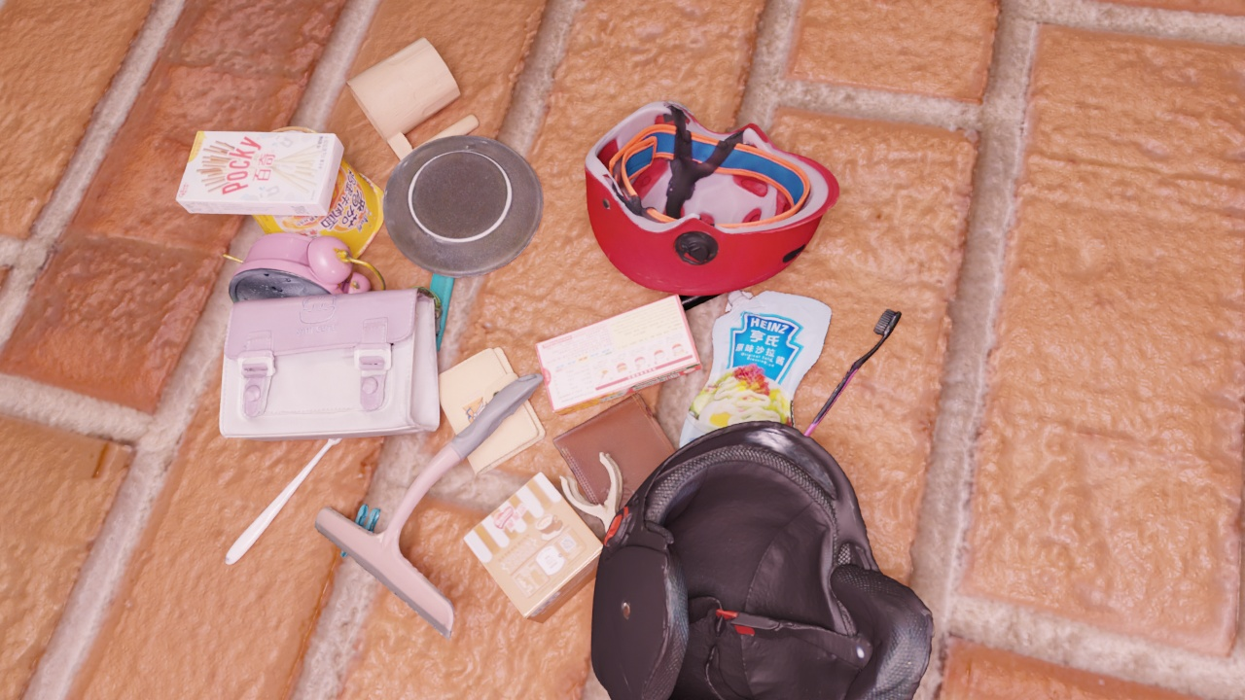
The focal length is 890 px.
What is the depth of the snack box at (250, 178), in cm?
91.6
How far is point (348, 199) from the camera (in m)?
0.929
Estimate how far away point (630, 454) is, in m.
0.852
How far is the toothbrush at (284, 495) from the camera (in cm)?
91.1
